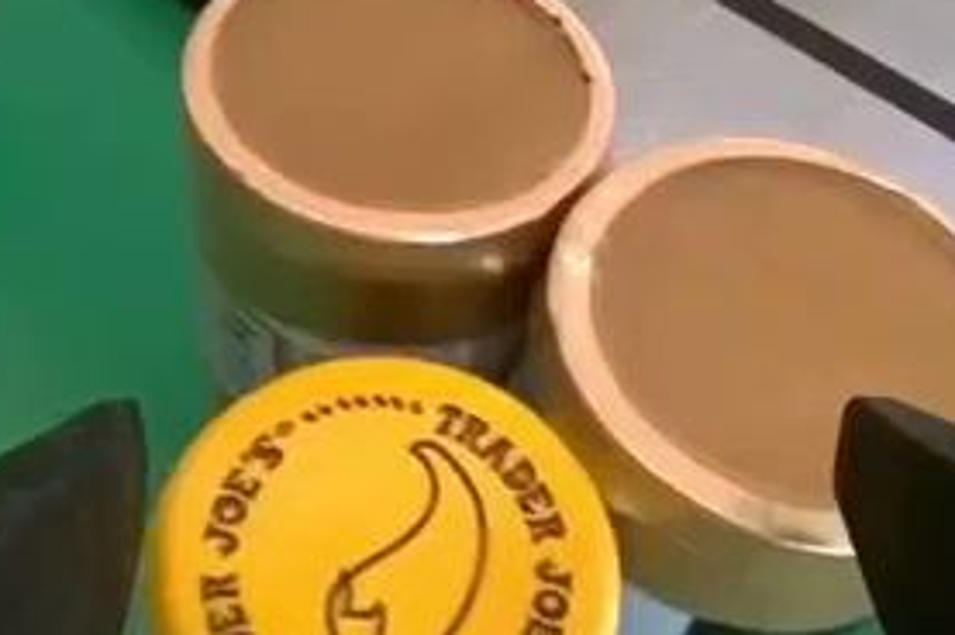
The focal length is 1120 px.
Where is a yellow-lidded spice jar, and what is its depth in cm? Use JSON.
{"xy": [377, 574], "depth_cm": 11.2}
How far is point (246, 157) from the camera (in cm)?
14.2
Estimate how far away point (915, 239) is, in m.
0.141
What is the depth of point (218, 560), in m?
0.112
